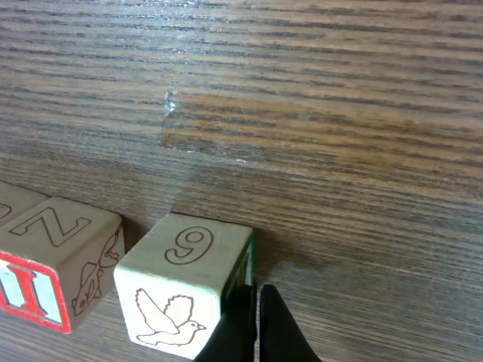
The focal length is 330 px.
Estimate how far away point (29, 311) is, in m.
0.104
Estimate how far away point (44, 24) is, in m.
0.091
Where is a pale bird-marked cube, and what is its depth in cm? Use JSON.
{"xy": [185, 265], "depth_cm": 8.6}
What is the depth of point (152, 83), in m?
0.090
